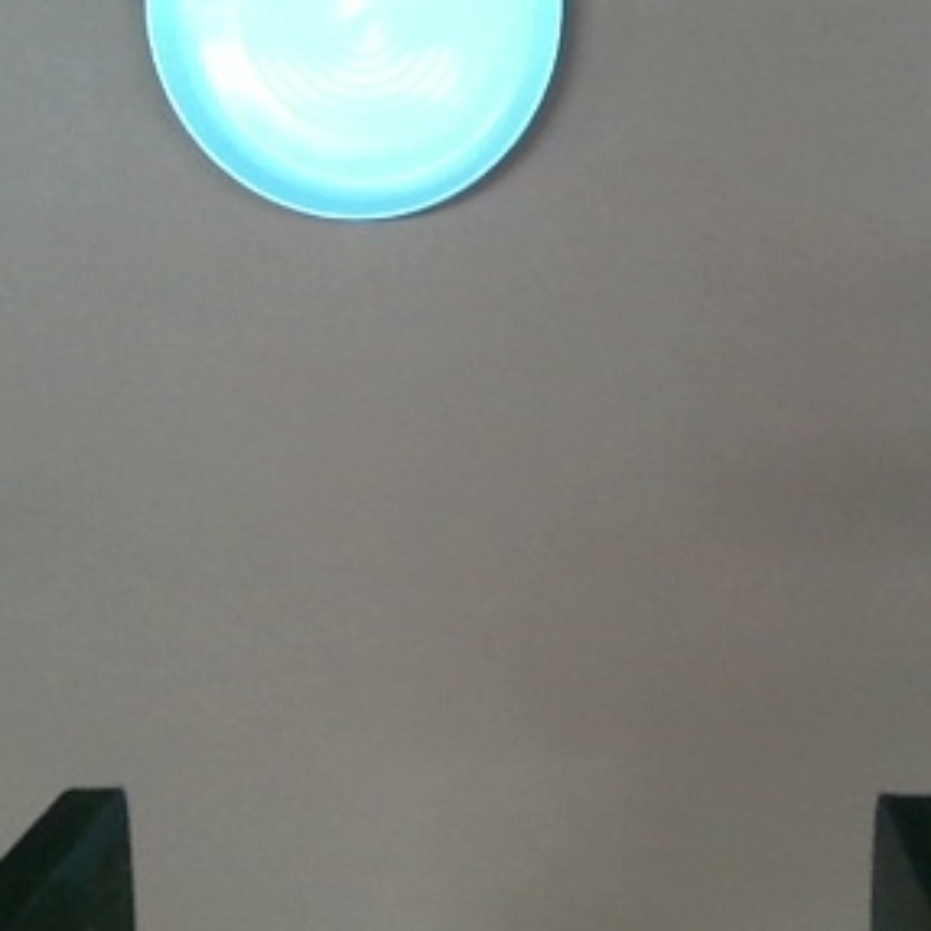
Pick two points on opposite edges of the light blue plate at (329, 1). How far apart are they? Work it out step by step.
Physical size ~ 18.3 cm
Endpoints: (148, 1), (561, 1)
Apparent size = 561 - 148 = 413 px
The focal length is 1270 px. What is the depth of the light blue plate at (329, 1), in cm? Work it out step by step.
Depth = focal length * physical size / apparent size = 1270 * 18.3 / 413 = 56.3 cm
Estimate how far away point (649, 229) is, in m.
0.58
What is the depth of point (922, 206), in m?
0.57
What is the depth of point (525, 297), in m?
0.59
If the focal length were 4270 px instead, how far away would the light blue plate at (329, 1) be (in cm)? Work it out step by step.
Depth = focal length * physical size / apparent size = 4270 * 18.3 / 413 = 189.2 cm
